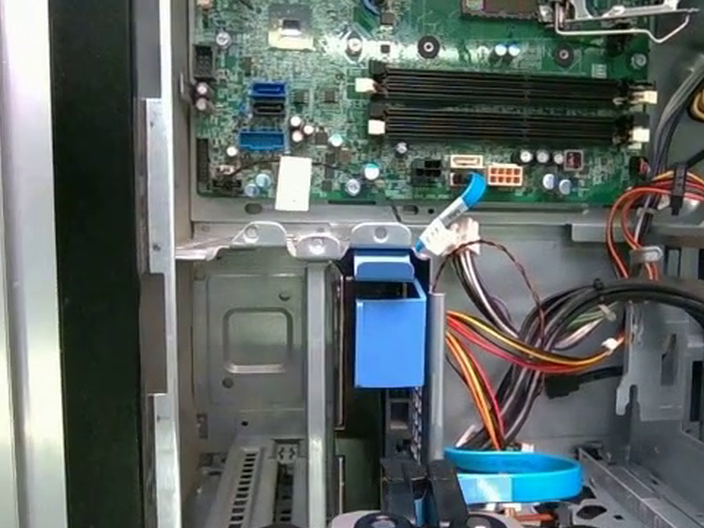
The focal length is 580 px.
From this vantage point, how far off is the blue rail located at x=390, y=321?
A) 16.8 cm B) 28.7 cm C) 9.8 cm D) 5.7 cm
A

Estimate the camera's range to the surface at x=315, y=136.
A) 29.7 cm B) 19.1 cm
A

distance from camera to the surface at x=122, y=487?
A) 29.9 cm B) 60.0 cm C) 7.5 cm D) 14.9 cm
D

Which is nearer in depth, the surface at x=553, y=385 or the surface at x=179, y=440?
A) the surface at x=553, y=385 B) the surface at x=179, y=440
B

I need to know: is the surface at x=141, y=135 nearer the camera than the surface at x=476, y=373 is?
A) Yes B) No
A

Could you estimate how far the surface at x=262, y=360 is from the camera?
A) 9.4 cm B) 32.1 cm C) 17.3 cm
B

How far is the blue rail located at x=390, y=321 from the surface at x=553, y=385?
A) 20.7 cm B) 37.0 cm
A

